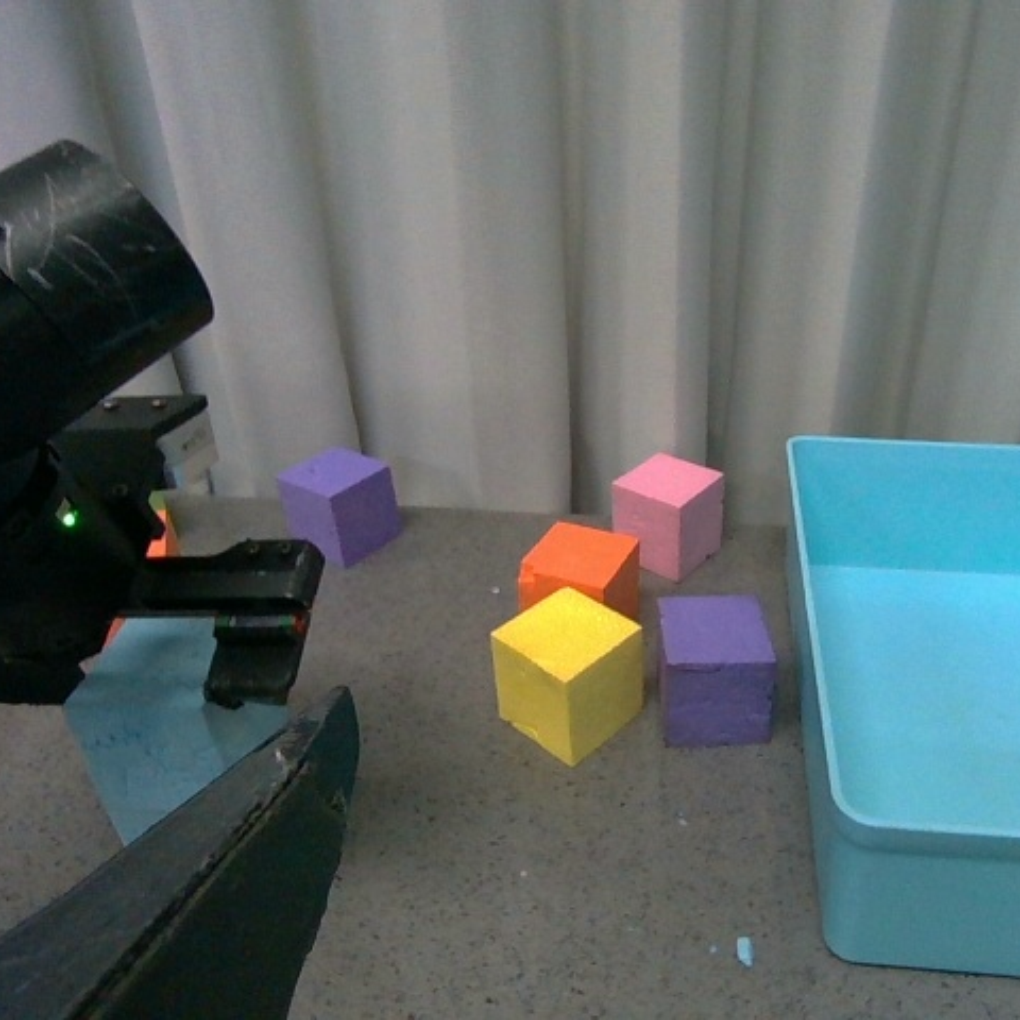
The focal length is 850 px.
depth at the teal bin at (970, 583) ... 602 mm
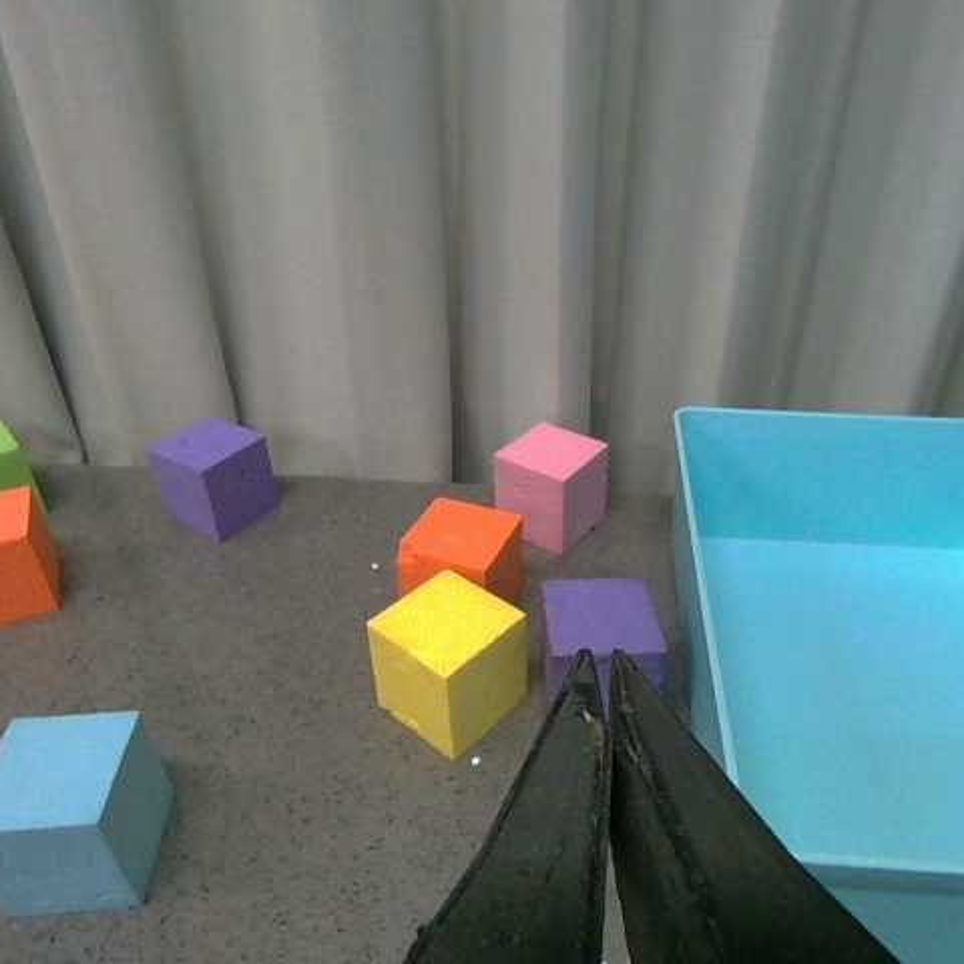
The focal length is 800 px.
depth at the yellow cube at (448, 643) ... 397 mm
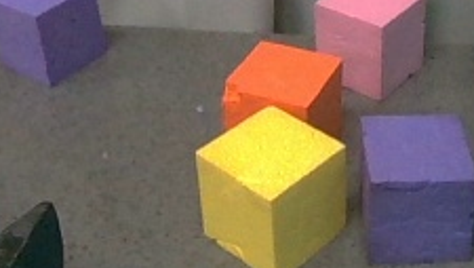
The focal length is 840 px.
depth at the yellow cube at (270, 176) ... 440 mm
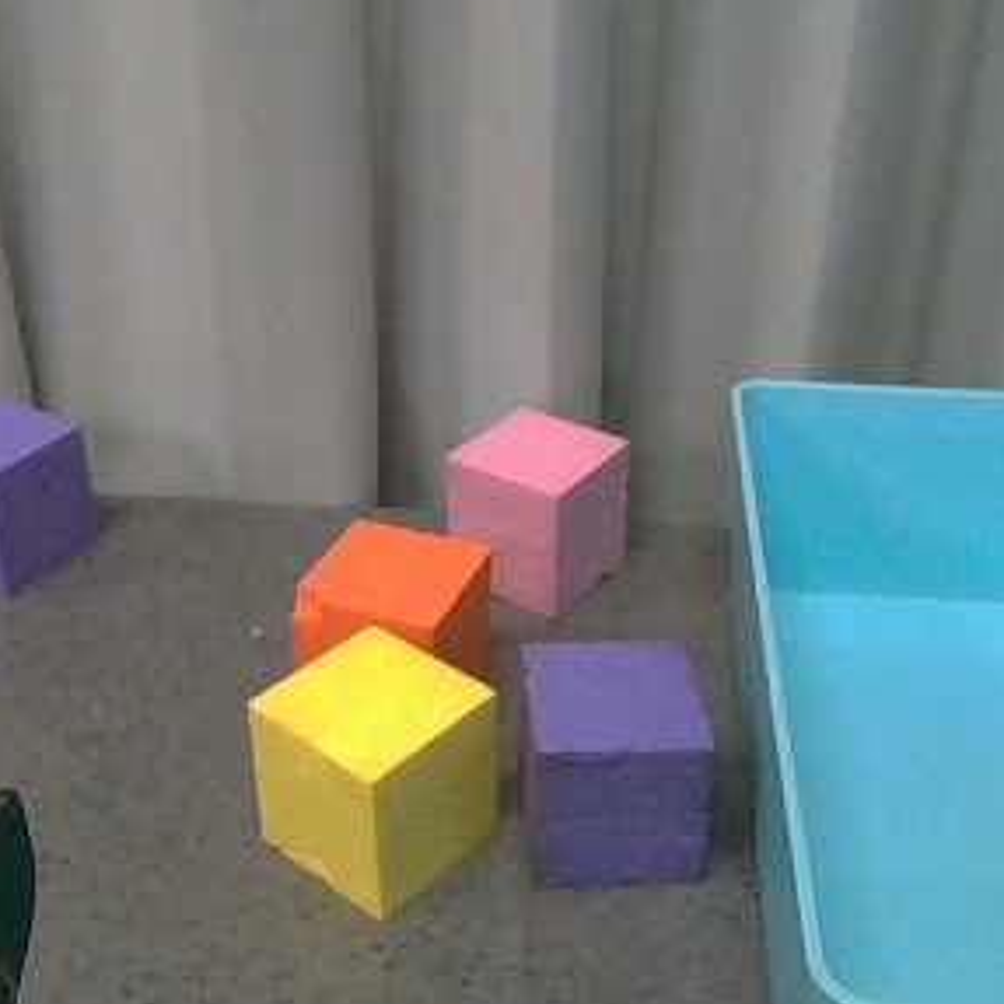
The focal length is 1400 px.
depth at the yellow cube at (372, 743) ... 443 mm
